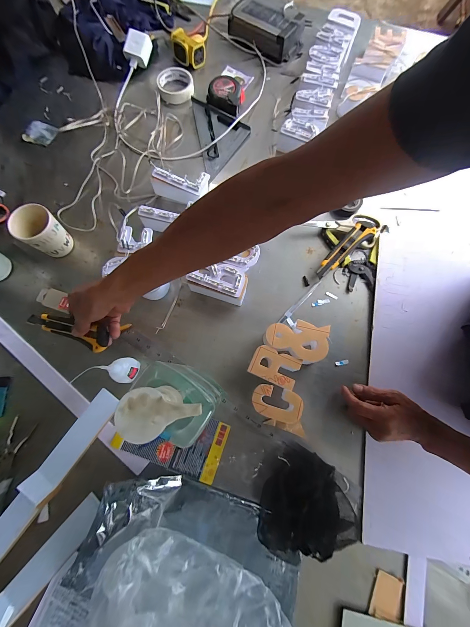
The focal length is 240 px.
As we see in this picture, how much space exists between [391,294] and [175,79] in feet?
2.498

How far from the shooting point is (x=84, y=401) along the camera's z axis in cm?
43.3

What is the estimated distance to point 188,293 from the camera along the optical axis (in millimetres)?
505

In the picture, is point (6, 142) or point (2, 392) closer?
point (2, 392)

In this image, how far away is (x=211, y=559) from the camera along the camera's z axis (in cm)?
33.0

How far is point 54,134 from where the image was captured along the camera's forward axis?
60.1 centimetres

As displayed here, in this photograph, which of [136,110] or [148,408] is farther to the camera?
[136,110]

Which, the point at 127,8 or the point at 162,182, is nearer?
the point at 162,182

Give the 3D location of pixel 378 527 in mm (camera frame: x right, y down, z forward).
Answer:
(240, 358, 411)

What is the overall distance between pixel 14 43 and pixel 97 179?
1.285ft

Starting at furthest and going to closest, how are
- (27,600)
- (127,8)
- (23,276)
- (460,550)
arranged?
(127,8)
(23,276)
(460,550)
(27,600)

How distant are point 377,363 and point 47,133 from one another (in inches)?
36.33

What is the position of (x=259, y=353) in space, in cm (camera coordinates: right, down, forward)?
(4.4, 7.1, 43.7)

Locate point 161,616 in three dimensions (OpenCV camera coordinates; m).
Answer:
(-0.091, 0.376, 0.305)

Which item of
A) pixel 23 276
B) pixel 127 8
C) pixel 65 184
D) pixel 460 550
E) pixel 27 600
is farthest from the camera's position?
pixel 127 8

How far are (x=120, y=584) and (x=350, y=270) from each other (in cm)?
60.0

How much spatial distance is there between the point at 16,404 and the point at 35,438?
7.6 cm

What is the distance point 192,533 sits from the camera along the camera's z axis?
364mm

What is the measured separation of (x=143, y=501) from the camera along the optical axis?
375 millimetres

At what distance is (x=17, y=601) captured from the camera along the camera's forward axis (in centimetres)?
34.3

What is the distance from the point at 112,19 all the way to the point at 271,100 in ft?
1.569

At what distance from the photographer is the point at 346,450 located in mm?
438

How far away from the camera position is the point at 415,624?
36.6 cm
